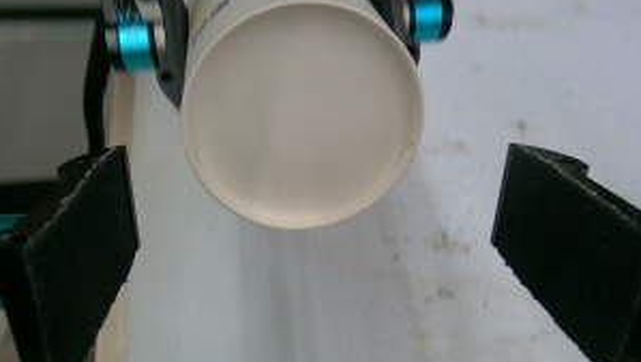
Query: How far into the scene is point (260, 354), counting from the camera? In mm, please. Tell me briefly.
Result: Approximately 218 mm.
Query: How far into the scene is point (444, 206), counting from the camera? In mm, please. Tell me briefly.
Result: Approximately 283 mm.
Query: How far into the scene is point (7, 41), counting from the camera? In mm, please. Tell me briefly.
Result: Approximately 1346 mm.
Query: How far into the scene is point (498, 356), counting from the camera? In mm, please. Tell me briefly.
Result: Approximately 231 mm.
